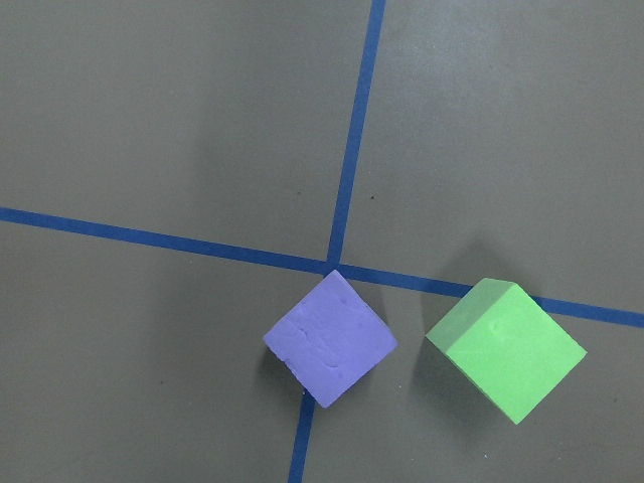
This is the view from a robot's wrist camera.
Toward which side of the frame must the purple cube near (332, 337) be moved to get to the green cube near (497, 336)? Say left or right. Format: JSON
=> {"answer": "right"}
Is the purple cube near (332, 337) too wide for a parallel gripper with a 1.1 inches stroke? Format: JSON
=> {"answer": true}
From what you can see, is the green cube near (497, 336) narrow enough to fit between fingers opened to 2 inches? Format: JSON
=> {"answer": false}
